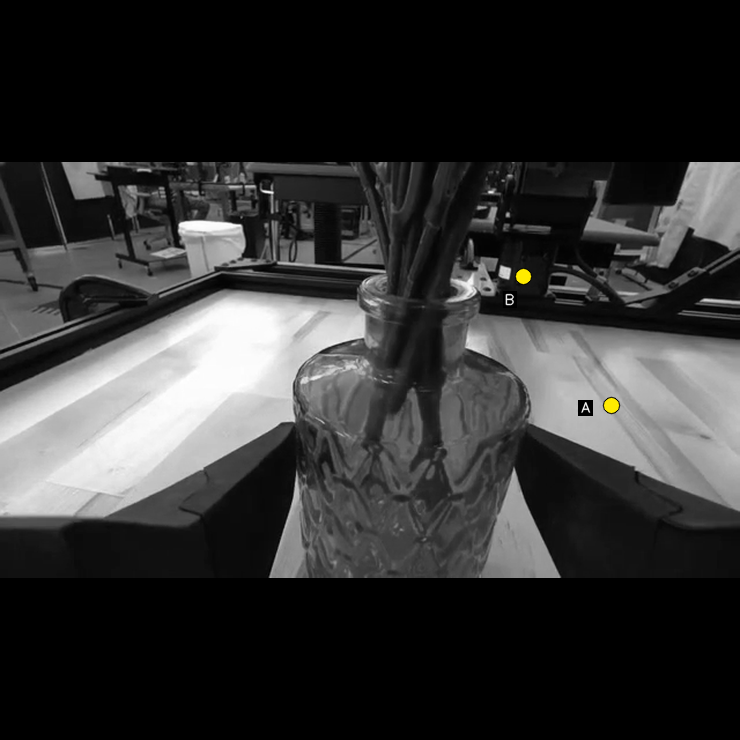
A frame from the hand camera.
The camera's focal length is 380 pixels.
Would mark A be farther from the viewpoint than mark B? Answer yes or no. no
